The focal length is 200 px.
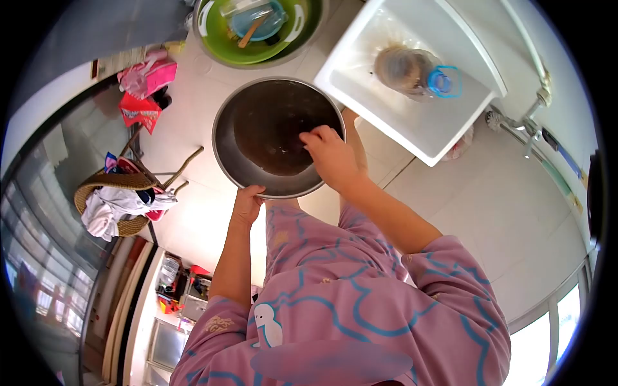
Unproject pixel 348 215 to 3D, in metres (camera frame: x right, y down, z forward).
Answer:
(0.141, 0.048, 0.569)

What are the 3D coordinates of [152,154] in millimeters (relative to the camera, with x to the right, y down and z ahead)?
(-990, -302, 1014)

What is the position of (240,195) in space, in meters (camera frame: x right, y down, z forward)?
(-0.140, -0.010, 0.448)

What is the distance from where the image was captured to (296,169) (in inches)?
19.59

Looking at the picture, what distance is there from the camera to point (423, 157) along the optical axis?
53.1cm

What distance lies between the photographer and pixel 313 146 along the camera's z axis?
1.157 ft

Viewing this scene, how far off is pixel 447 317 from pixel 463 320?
0.068ft

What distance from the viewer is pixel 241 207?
0.44 m

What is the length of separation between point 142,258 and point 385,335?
2797 millimetres

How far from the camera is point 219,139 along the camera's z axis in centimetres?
40.2

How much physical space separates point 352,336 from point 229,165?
1.361 feet

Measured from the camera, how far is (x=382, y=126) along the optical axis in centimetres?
48.7

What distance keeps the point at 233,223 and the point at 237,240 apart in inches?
1.86

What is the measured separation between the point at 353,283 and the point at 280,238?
0.34 m

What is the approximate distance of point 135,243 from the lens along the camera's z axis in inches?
82.22

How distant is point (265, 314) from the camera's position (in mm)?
193

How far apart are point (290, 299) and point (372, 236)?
34.9cm

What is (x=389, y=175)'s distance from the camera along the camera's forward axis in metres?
1.17
